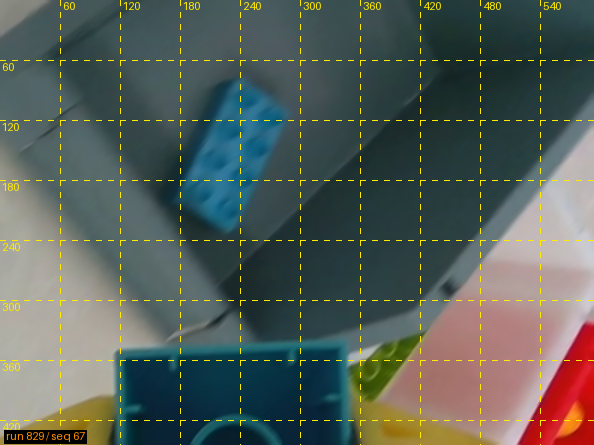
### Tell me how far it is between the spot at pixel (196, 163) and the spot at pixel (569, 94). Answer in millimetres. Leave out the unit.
164

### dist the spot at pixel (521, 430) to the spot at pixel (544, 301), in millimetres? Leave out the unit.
75

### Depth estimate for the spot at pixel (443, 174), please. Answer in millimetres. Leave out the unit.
263

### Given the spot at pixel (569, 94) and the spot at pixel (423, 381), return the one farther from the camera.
spot at pixel (423, 381)

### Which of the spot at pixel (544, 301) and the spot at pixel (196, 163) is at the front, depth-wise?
spot at pixel (196, 163)

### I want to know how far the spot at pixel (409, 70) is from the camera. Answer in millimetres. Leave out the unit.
348

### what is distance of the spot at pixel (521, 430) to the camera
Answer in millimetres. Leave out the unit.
302

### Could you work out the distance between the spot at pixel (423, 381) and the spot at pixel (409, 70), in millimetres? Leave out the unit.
181

